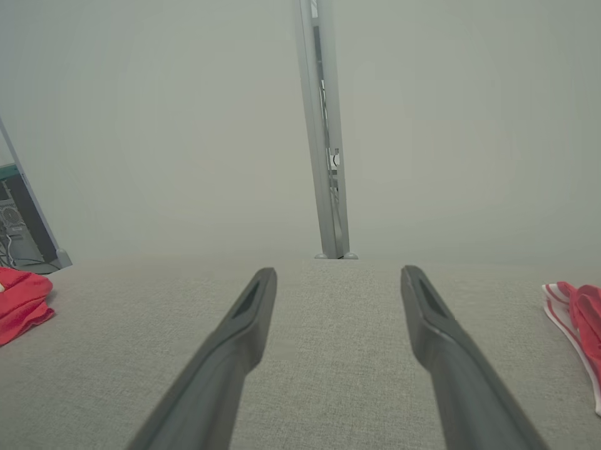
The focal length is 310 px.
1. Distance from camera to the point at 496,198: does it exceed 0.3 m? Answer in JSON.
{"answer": true}
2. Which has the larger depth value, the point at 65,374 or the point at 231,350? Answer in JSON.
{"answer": "point at 65,374"}
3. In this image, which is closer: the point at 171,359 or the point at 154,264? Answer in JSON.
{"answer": "point at 171,359"}
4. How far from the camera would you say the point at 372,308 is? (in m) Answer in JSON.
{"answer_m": 0.328}
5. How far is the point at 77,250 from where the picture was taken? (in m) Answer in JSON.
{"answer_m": 1.115}
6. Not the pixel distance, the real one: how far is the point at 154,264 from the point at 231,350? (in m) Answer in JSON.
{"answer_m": 0.539}
